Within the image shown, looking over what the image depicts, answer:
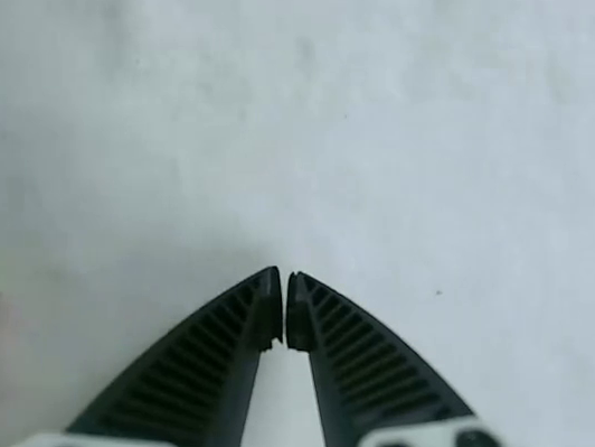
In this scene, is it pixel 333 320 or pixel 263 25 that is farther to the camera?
pixel 263 25

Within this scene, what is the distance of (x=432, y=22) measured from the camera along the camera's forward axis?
0.156 m

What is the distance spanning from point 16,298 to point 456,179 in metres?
0.130

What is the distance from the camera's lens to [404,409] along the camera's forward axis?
0.086 meters

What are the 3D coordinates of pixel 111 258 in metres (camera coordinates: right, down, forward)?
(-0.050, 0.009, 0.140)

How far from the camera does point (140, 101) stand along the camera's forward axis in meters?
0.143

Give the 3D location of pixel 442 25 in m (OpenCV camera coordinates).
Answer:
(0.045, -0.062, 0.157)

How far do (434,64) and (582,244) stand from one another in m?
0.077

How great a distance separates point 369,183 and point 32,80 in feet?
0.316

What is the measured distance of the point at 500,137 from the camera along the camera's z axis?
160mm

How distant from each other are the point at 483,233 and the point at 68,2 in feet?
0.451

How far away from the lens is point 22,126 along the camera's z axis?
0.454 ft

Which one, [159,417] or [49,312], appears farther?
[49,312]

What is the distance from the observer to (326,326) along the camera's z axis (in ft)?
0.349

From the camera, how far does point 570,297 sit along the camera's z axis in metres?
0.162

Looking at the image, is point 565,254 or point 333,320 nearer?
point 333,320

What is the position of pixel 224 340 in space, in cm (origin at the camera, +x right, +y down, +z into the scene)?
(-1.5, 2.4, 10.5)

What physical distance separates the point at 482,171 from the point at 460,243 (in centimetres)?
2.4

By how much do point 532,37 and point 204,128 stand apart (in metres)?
0.111

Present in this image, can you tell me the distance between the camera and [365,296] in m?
0.149

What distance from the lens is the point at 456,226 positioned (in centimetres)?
15.6
